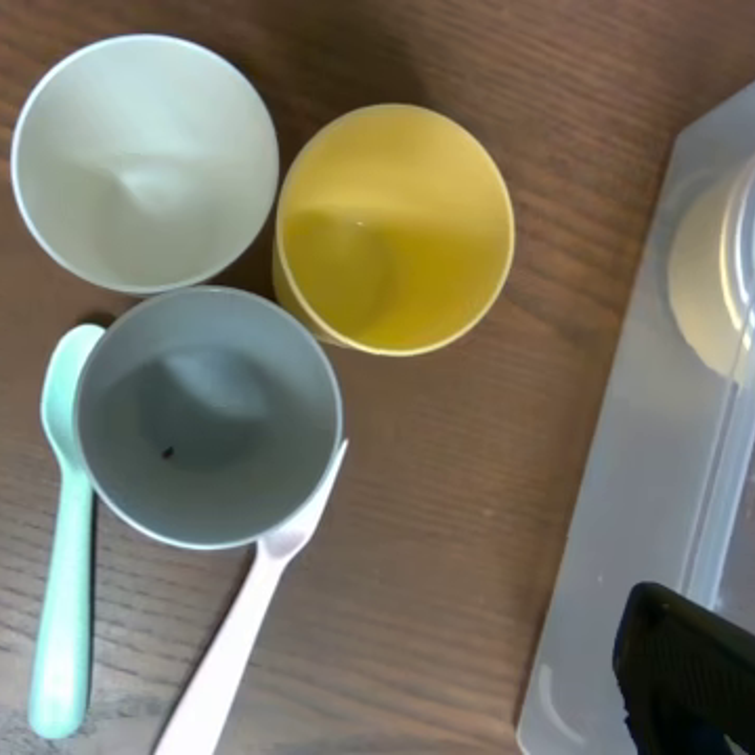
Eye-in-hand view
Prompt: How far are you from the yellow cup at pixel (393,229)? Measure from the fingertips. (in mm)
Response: 217 millimeters

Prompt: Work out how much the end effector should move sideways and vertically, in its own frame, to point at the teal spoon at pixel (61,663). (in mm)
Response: left: 86 millimeters, then down: 143 millimeters

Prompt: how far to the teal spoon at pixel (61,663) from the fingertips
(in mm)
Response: 204 millimeters

